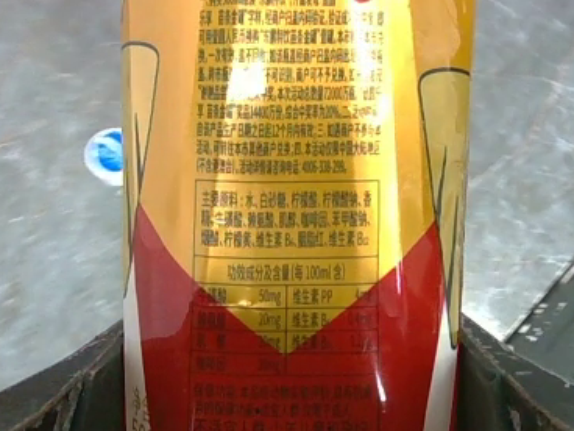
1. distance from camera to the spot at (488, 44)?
Approximately 0.372 metres.
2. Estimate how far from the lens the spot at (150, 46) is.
Around 0.101 metres.
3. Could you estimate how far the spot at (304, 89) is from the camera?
The spot at (304, 89) sits about 0.095 metres away.
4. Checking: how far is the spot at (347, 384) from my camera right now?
It's about 0.096 metres away.
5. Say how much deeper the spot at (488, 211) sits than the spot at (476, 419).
The spot at (488, 211) is 0.242 metres farther back.
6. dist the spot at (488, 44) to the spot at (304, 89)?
My estimate is 0.314 metres.
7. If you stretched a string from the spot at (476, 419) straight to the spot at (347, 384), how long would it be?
Somewhere around 0.030 metres.
